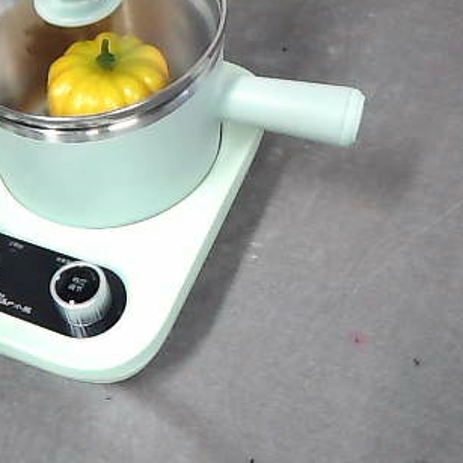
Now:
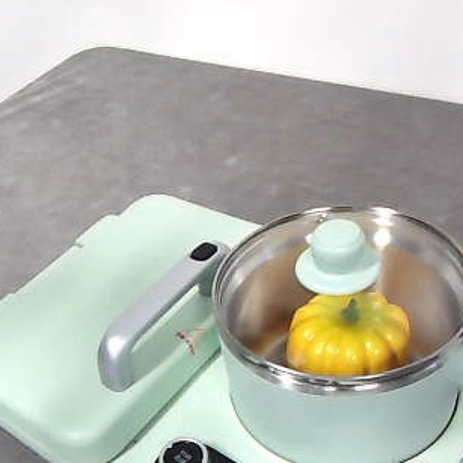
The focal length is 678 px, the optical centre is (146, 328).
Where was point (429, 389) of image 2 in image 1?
[187, 121]
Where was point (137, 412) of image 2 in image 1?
out of view
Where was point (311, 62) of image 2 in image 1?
out of view
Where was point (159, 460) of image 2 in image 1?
out of view
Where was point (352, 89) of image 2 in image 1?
out of view
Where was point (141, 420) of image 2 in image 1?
out of view
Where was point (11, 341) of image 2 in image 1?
out of view
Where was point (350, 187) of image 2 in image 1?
out of view
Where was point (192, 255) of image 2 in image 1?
out of view
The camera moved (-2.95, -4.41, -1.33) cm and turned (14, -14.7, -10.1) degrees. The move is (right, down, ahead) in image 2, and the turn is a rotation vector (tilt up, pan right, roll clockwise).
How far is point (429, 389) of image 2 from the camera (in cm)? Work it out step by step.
Same point in image 1: (187, 121)
Lens distortion: small
Without the rotation = (187, 121) rotated by (-14, 14.7, 10.1) degrees = (385, 312)
Parallax in y = 312 - 389 = -77 px
Pixels from centre = 312 - 328 = -16 px
Depth = (focal length * move down - pixels from centre * move ahead) / parallax = (678 * (-4.41) - (-16) * (-1.33)) / (-77) = (-2989.98 - 21.28) / (-77) = -3011.26 / (-77) = 39.1 cm
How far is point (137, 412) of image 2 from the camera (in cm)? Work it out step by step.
Same point in image 1: out of view, so can't triangulate
Estimated depth: about 47.6 cm
